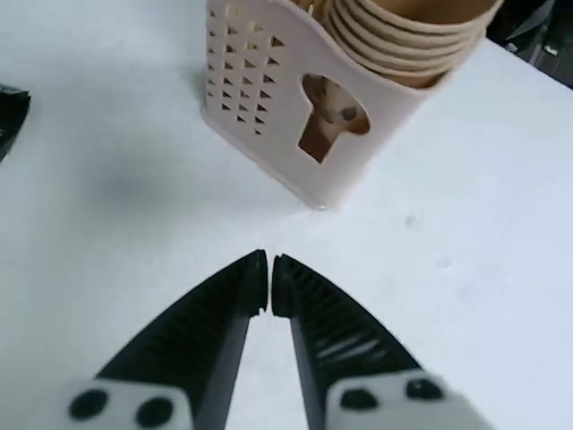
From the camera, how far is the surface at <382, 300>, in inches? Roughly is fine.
It's about 13 in away.
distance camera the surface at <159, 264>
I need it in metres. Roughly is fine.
0.30 m or so.
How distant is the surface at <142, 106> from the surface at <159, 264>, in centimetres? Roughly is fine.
About 14 cm.
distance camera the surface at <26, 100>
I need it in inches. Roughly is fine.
About 13 in from the camera.
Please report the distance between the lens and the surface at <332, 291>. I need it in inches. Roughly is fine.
5 in.
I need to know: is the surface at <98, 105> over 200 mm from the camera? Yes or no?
yes
